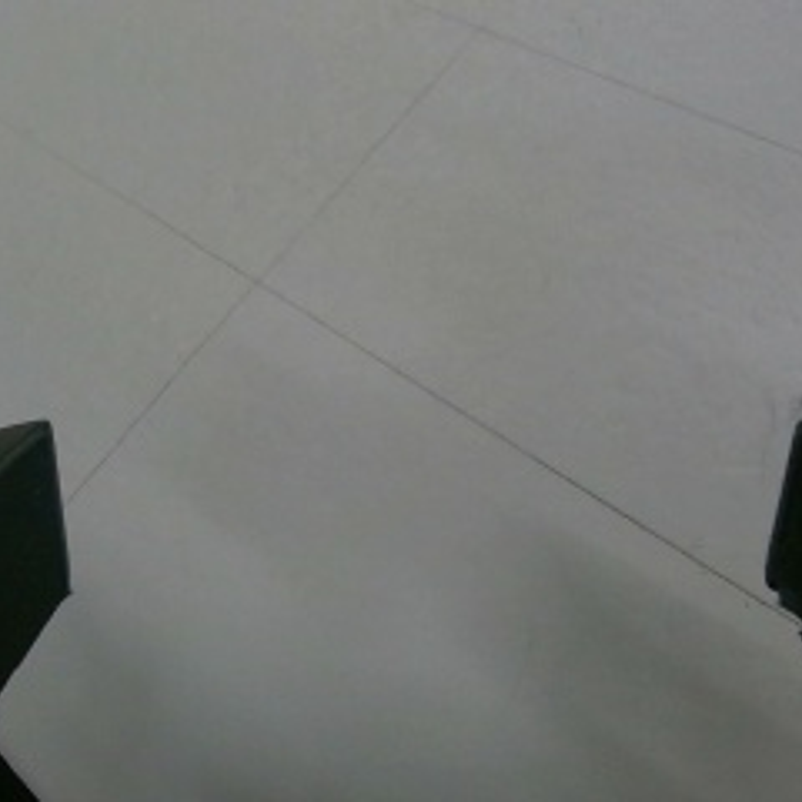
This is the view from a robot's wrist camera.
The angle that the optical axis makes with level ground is 67 degrees.
